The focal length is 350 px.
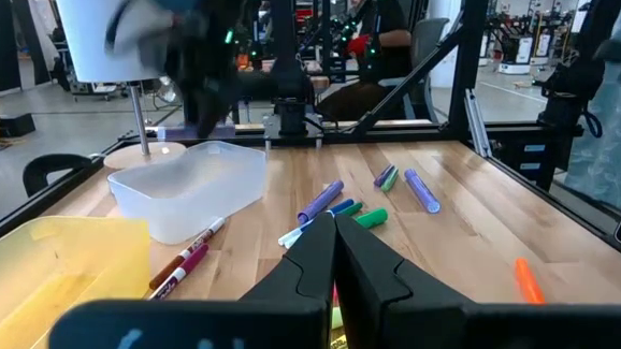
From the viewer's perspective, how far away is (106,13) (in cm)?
46.5

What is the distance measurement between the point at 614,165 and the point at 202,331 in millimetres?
3151

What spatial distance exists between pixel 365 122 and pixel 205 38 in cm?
43.9

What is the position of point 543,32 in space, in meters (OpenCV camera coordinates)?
(2.603, -1.588, 3.874)

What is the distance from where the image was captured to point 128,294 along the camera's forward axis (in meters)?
0.303

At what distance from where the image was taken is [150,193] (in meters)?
0.514

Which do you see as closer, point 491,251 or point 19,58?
point 491,251

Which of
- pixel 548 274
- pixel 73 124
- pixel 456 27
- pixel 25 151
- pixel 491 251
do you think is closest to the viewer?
pixel 548 274

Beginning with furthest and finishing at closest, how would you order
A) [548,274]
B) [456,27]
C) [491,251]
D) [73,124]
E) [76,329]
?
[73,124] > [456,27] > [491,251] > [548,274] > [76,329]

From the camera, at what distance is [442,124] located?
2.555ft

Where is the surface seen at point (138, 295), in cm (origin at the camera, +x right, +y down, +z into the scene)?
(-16.1, 11.3, 32.1)

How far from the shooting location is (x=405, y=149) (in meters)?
0.705

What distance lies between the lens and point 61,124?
3.903 m

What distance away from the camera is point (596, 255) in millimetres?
382

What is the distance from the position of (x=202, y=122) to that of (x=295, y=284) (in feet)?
1.290

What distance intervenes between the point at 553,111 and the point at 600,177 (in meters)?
2.315

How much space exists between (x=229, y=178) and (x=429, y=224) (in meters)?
0.263

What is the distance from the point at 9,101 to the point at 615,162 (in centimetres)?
590.2

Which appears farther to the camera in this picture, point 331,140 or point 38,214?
point 331,140

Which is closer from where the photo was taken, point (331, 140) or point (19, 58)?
point (331, 140)

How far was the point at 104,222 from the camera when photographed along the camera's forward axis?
332mm

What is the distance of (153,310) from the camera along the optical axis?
0.034m

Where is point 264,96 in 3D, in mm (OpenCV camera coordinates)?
(-87, -149, 661)
